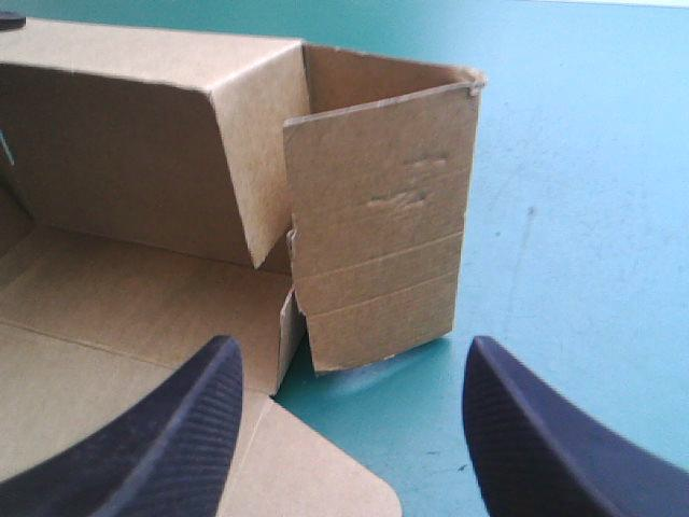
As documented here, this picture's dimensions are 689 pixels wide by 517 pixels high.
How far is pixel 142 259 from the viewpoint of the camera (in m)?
0.434

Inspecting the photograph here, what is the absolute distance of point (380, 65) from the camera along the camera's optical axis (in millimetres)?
285

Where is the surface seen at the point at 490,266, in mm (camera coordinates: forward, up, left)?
(406, -25, -112)

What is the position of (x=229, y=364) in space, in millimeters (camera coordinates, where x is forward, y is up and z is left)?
(110, -27, 23)

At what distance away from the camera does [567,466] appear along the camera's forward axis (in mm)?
71

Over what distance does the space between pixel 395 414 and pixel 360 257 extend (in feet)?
0.387

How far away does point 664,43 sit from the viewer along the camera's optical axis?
0.569 metres

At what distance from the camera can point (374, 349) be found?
342 mm

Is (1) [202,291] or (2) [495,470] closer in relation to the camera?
(2) [495,470]

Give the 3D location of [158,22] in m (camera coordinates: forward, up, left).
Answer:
(0.703, 0.278, 0.242)

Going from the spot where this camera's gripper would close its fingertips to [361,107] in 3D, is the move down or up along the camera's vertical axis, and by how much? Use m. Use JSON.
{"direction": "up", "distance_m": 0.086}

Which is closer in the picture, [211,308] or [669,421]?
[669,421]

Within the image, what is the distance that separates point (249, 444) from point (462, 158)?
215 millimetres

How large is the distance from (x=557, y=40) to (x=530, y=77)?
0.253ft

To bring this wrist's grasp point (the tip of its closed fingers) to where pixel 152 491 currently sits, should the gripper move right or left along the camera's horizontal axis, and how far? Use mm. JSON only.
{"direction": "left", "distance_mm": 27}

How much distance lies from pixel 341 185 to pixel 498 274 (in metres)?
0.201

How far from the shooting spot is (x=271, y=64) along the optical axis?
0.294 metres

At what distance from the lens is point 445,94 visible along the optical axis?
234mm

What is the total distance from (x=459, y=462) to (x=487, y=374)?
244 millimetres

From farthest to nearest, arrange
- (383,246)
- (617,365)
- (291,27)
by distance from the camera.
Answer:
(291,27) → (617,365) → (383,246)

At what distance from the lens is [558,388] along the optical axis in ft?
1.118

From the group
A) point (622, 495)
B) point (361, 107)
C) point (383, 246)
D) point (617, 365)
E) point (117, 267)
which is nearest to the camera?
point (622, 495)

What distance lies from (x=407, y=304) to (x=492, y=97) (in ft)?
0.995

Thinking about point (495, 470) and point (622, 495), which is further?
point (495, 470)

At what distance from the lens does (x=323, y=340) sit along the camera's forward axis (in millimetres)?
316

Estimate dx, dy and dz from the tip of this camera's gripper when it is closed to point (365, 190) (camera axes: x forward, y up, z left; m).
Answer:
(0.131, 0.053, -0.009)

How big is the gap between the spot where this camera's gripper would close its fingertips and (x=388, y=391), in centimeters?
23.8
